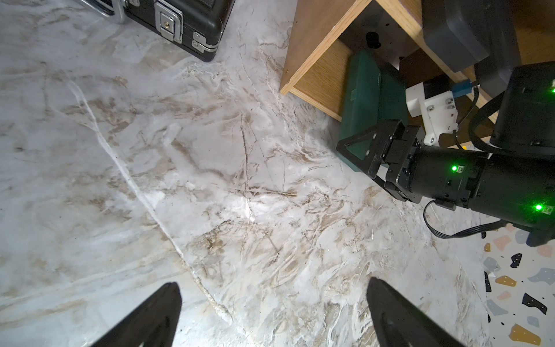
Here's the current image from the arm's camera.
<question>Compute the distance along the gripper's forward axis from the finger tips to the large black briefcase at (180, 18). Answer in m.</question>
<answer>About 0.196m</answer>
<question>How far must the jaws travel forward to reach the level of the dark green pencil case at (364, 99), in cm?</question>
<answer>About 28.2cm</answer>
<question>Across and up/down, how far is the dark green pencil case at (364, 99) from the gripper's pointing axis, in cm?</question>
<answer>Right 14.9cm and up 5.4cm</answer>
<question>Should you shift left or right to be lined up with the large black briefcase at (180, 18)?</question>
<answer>Left</answer>
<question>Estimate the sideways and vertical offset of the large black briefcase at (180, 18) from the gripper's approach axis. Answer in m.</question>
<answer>Left 0.099m and up 0.139m</answer>
